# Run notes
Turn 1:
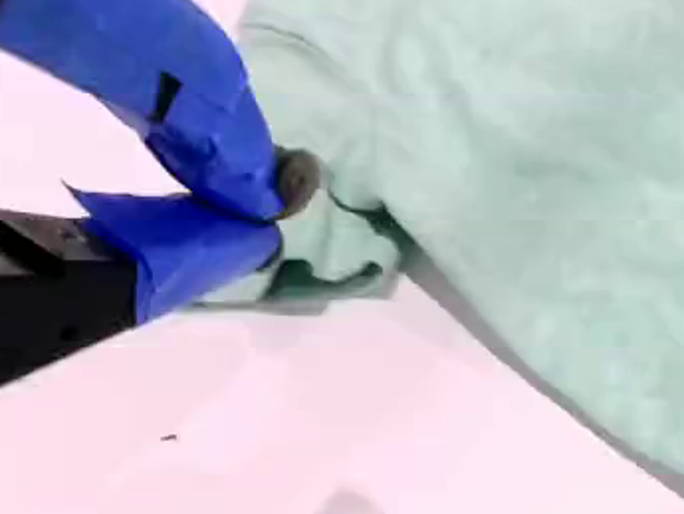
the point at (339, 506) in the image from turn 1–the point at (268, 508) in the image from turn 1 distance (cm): 2
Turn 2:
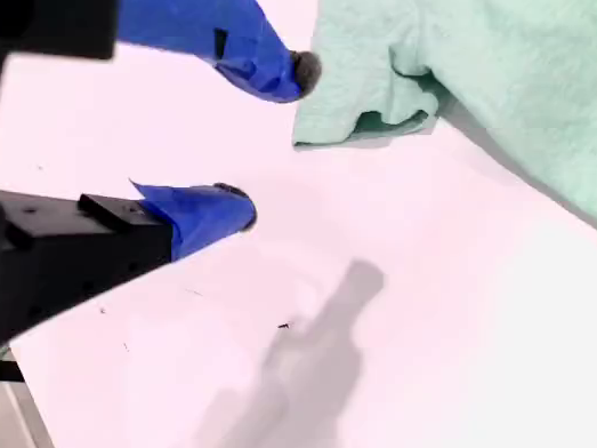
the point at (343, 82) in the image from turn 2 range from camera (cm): 20
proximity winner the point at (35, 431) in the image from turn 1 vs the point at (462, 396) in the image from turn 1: point at (462, 396) in the image from turn 1
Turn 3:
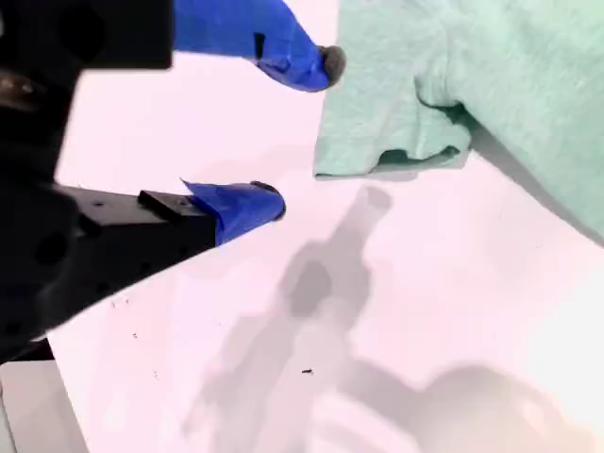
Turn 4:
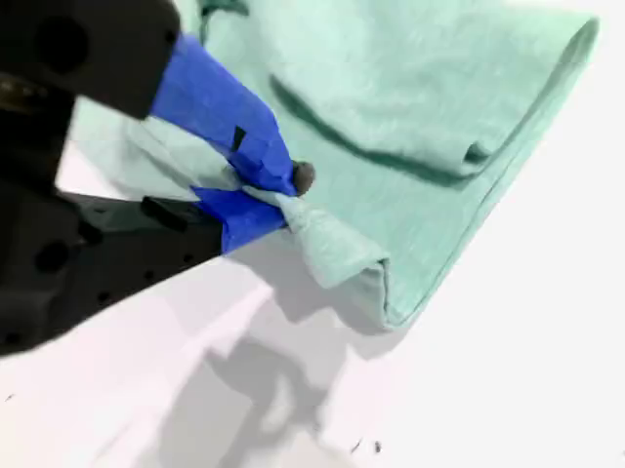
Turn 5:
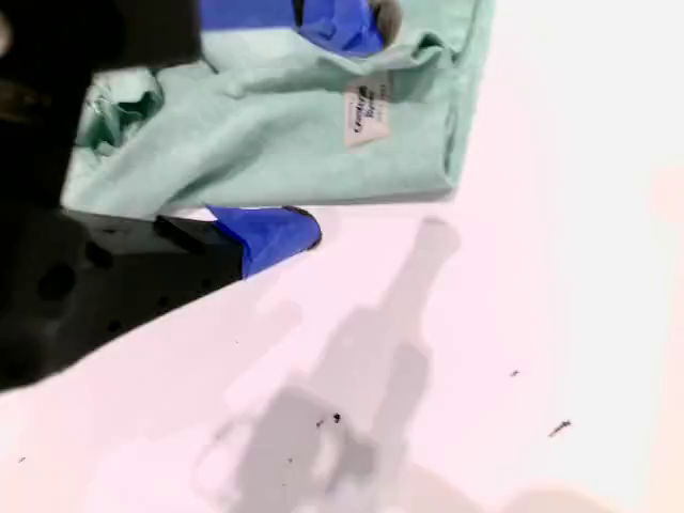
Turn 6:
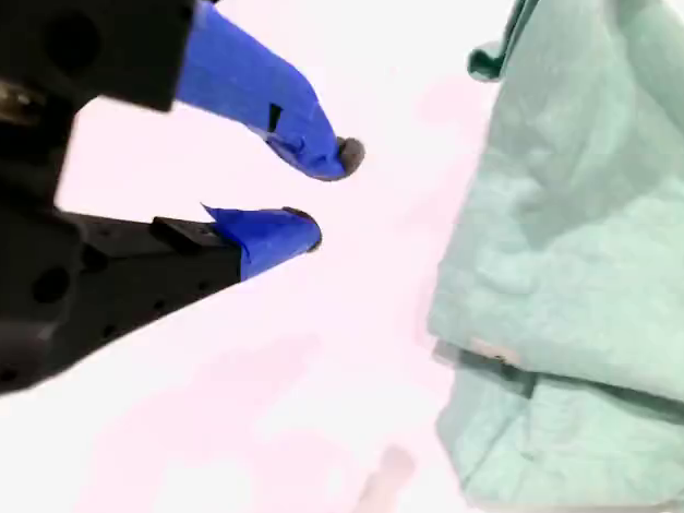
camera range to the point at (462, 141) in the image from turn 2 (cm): 17
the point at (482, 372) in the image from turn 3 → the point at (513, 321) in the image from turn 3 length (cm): 2
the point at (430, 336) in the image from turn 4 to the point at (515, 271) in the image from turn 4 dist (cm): 3
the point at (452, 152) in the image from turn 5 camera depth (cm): 16
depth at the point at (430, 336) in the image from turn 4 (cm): 13
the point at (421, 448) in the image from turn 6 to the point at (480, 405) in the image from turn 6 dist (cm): 3
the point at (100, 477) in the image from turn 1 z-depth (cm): 22
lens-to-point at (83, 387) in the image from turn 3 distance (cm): 24
